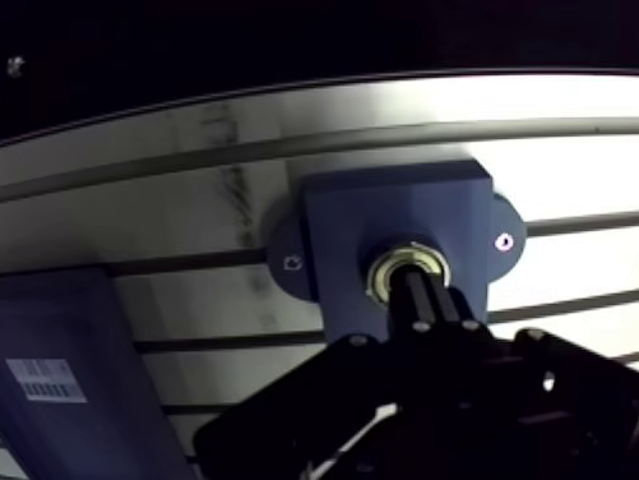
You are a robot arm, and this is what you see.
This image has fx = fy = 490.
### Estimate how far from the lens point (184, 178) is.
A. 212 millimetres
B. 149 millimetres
A

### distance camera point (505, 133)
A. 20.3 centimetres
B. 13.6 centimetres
A

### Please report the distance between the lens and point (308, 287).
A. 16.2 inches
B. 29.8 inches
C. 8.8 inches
C

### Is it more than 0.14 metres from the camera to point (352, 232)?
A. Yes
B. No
A

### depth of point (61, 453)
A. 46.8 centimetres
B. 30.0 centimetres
B

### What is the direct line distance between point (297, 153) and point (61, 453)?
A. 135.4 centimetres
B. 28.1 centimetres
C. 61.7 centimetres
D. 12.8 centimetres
B

